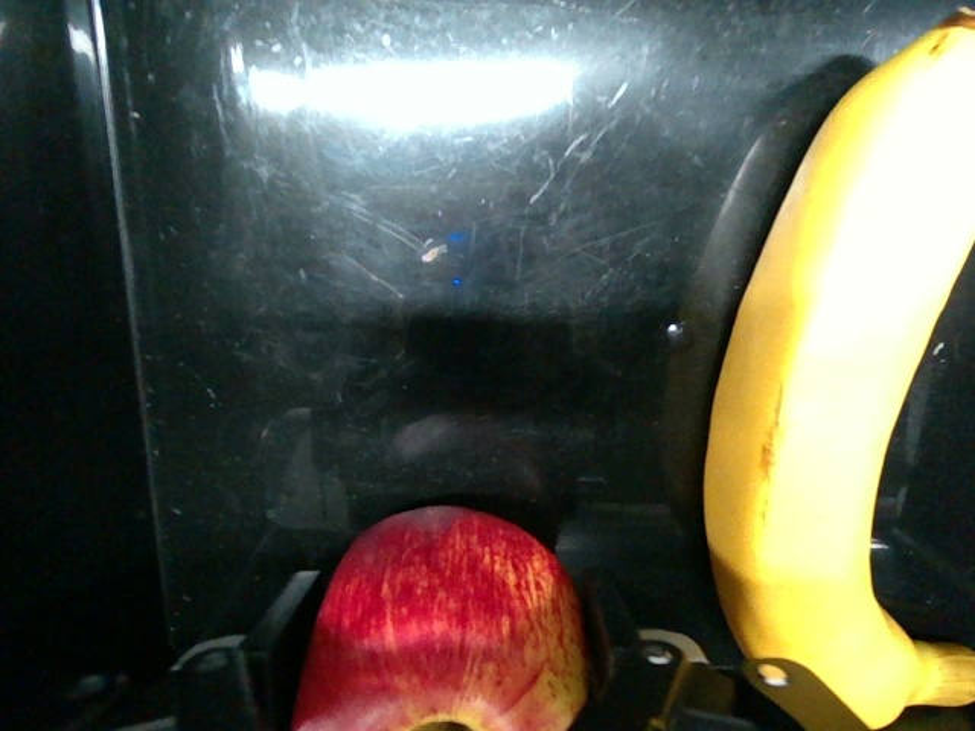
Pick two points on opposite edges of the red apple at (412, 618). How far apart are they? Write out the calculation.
Real size ≈ 6.0 cm
Opposite edges: (316, 618), (581, 618)
Size in the image = 581 − 316 = 265 px
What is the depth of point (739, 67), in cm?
14.6
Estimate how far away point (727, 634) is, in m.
0.187
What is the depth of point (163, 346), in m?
0.160
